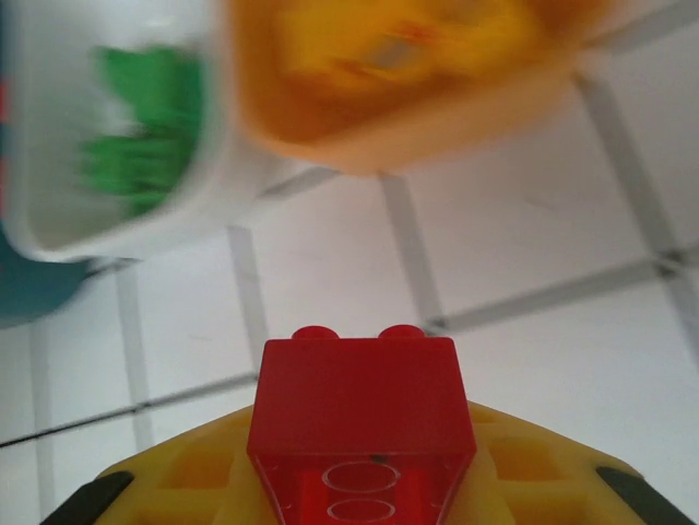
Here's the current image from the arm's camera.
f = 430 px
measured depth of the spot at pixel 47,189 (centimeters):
27.0
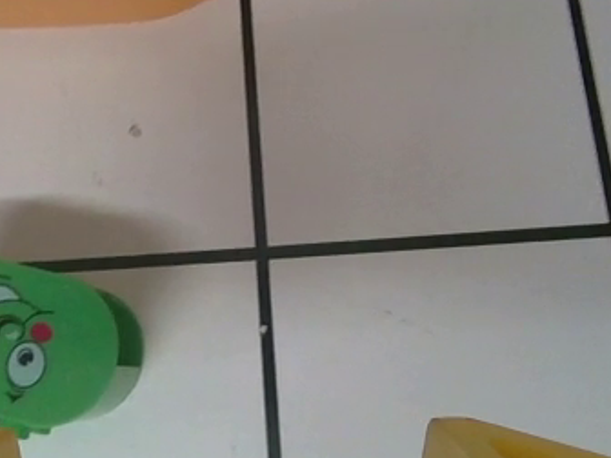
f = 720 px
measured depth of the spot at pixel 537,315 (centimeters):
20.9
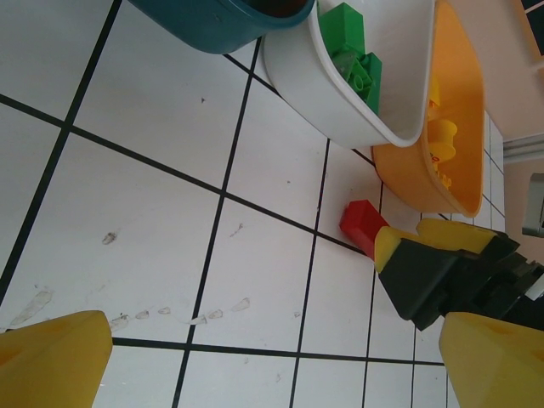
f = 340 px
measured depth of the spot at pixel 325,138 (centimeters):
31.6
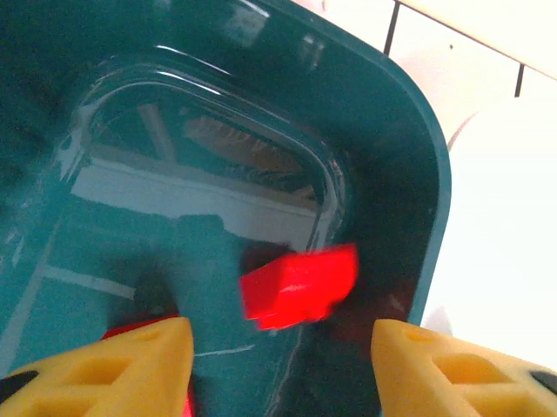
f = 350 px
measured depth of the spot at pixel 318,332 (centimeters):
16.3
